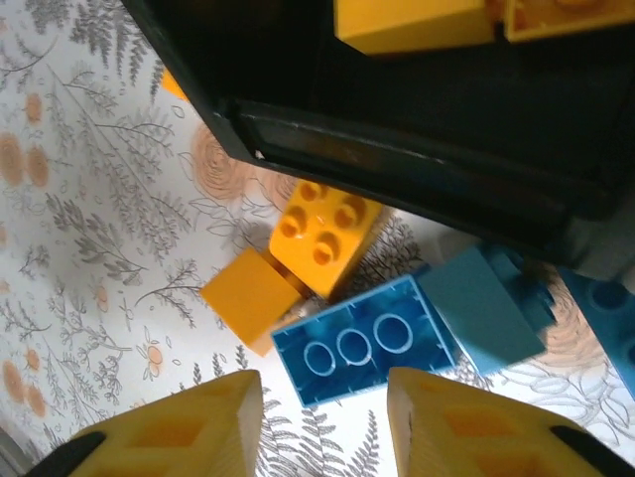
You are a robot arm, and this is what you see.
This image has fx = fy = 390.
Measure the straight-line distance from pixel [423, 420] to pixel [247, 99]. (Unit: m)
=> 0.100
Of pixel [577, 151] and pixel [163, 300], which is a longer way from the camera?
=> pixel [163, 300]
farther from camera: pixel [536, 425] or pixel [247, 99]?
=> pixel [247, 99]
